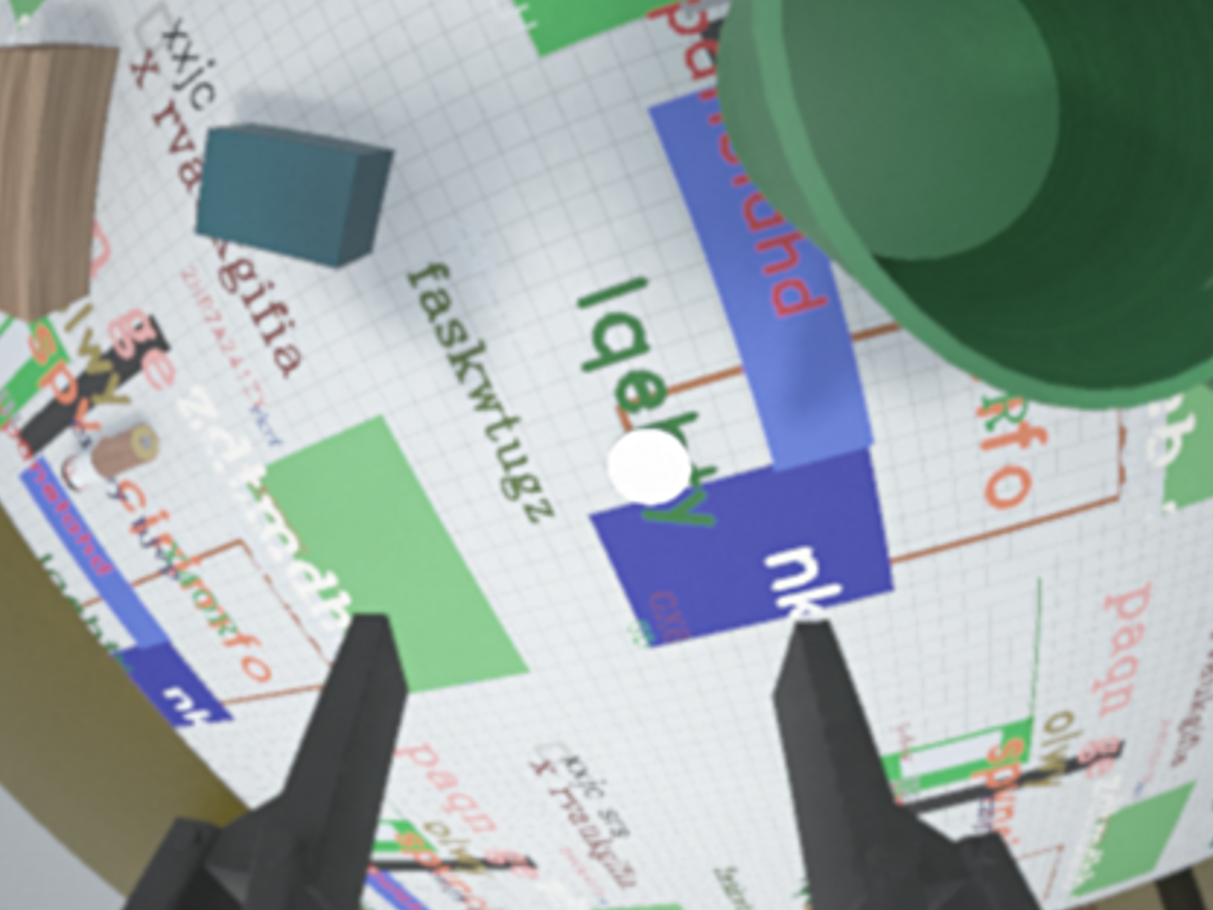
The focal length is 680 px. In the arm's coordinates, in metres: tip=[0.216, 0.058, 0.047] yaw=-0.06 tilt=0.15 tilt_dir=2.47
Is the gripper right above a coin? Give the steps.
Coin: pixel (648, 465)
Spot straight below the gripper: (627, 462)
Error right in the image ≈ 0.005 m
Error up in the image ≈ -0.001 m
Image right, in the arm's axes = (cos(yaw), sin(yaw)) = (cos(-0.06), sin(-0.06)) = (0.998, -0.060)
Image up, in the arm's axes = (-sin(yaw), cos(yaw)) = (0.060, 0.998)
Move = error right * image right + error up * image up = 0.005 * (0.998, -0.060) + (-0.001) * (0.060, 0.998) = (0.005, -0.001) m
New position = tip + move = (0.216, 0.058) + (0.005, -0.001) = (0.221, 0.057) m
Distance to move = sqrt(0.005^2 + (-0.001)^2) = 0.005 m
Lined up (within 0.02 m)? 0.005 < 0.02, so yes
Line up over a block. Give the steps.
Block: pixel (293, 193)
Spot straight below the gripper: (627, 462)
Error right in the image ≈ -0.080 m
Error up in the image ≈ 0.078 m
Image right, in the arm's axes = (cos(yaw), sin(yaw)) = (cos(-0.06), sin(-0.06)) = (0.998, -0.060)
Image up, in the arm's axes = (-sin(yaw), cos(yaw)) = (0.060, 0.998)
Move = error right * image right + error up * image up = -0.080 * (0.998, -0.060) + 0.078 * (0.060, 0.998) = (-0.075, 0.083) m
New position = tip + move = (0.216, 0.058) + (-0.075, 0.083) = (0.141, 0.141) m
Distance to move = sqrt((-0.075)^2 + 0.083^2) = 0.112 m
Lined up already (within 0.02 m)? 0.112 >= 0.02, so no
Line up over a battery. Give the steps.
Battery: pixel (112, 456)
Spot straight below the gripper: (627, 462)
Error right in the image ≈ -0.178 m
Error up in the image ≈ 0.000 m
Image right, in the arm's axes = (cos(yaw), sin(yaw)) = (cos(-0.06), sin(-0.06)) = (0.998, -0.060)
Image up, in the arm's axes = (-sin(yaw), cos(yaw)) = (0.060, 0.998)
Move = error right * image right + error up * image up = -0.178 * (0.998, -0.060) + 0.000 * (0.060, 0.998) = (-0.178, 0.011) m
New position = tip + move = (0.216, 0.058) + (-0.178, 0.011) = (0.038, 0.069) m
Distance to move = sqrt((-0.178)^2 + 0.011^2) = 0.178 m
Lined up already (within 0.02 m)? 0.178 >= 0.02, so no
